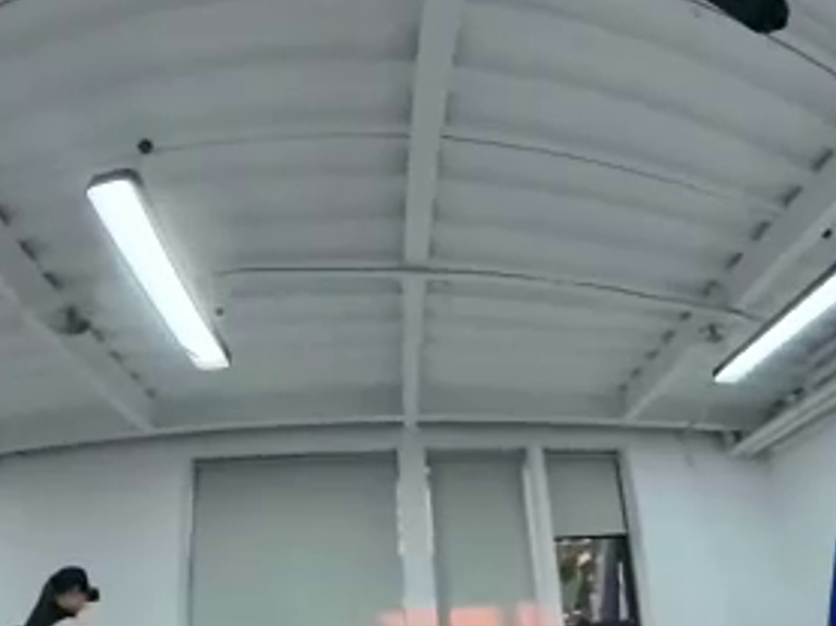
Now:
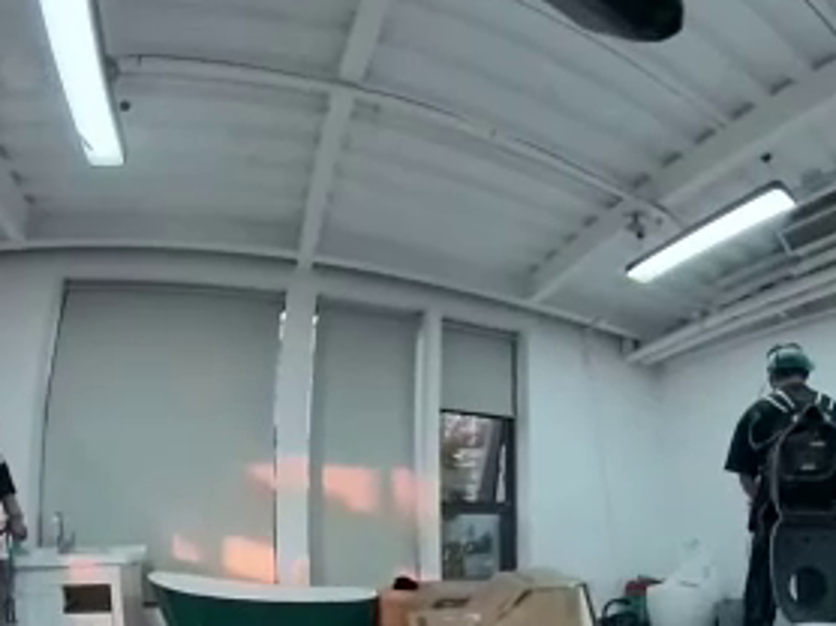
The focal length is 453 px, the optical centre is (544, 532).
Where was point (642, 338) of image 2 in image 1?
[741, 429]
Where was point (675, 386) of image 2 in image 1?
[784, 471]
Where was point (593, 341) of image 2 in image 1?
[694, 442]
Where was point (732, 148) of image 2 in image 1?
[792, 236]
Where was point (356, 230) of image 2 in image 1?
[451, 386]
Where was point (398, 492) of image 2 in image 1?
[524, 625]
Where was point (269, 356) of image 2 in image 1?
[388, 512]
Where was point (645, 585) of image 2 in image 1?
out of view
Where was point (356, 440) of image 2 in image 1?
[478, 580]
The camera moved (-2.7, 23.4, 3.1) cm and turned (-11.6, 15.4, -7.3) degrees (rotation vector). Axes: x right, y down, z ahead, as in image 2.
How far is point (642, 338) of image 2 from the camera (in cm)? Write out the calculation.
Same point in image 1: (741, 429)
Lens distortion: too large to triangulate
Estimated depth ≈ 409.4 cm
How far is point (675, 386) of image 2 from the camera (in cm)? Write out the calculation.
Same point in image 1: (784, 471)
Lens distortion: too large to triangulate
Estimated depth ≈ 426.7 cm
